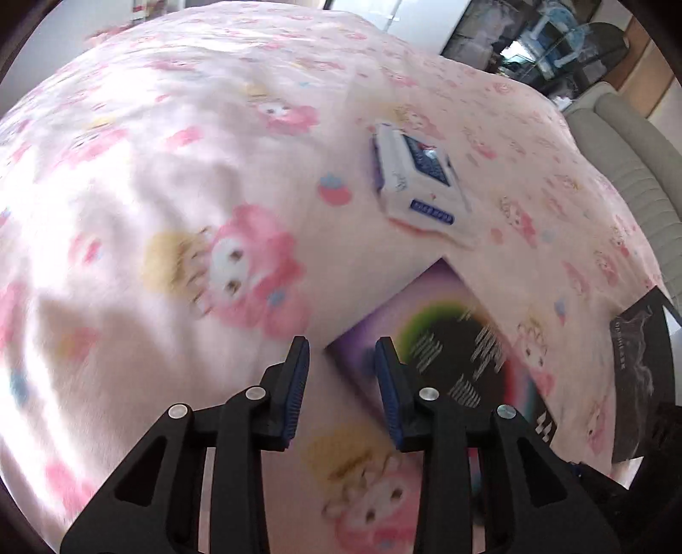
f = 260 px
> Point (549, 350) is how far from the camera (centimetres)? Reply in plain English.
In this image, the depth of point (549, 350) is roughly 19.0 centimetres.
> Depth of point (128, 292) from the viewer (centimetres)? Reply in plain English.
In camera coordinates, point (128, 292) has a depth of 10.6 centimetres.
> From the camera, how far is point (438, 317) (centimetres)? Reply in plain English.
The range from the camera to point (438, 317) is 14.9 centimetres.
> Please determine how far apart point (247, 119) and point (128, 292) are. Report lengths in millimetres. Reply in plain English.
The distance separating point (247, 119) and point (128, 292) is roughly 181 millimetres.
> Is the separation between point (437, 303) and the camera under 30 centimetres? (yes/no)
yes
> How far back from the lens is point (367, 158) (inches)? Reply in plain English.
In camera coordinates, point (367, 158) has a depth of 9.1 inches.
